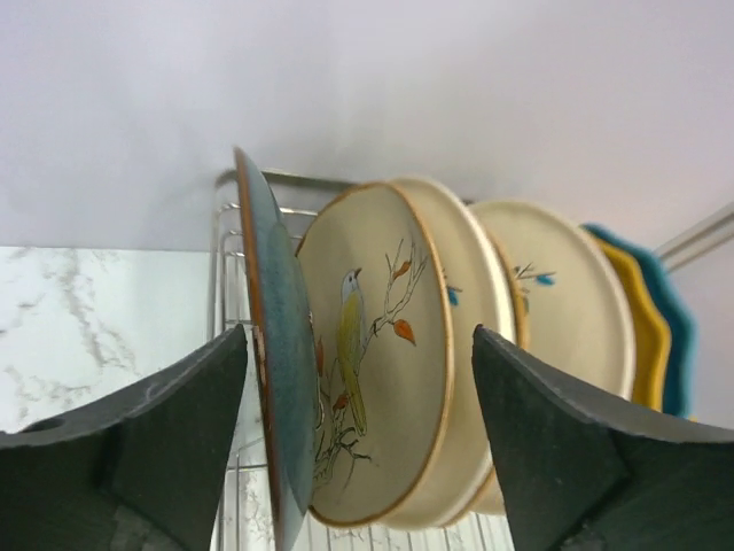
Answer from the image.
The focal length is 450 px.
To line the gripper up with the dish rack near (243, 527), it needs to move 8.2 cm left.
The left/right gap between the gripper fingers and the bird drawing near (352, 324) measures 0.5 cm left.
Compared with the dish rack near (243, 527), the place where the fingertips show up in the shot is higher.
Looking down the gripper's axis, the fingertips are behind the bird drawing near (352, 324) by 8.1 cm.
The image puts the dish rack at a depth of 30.7 cm.
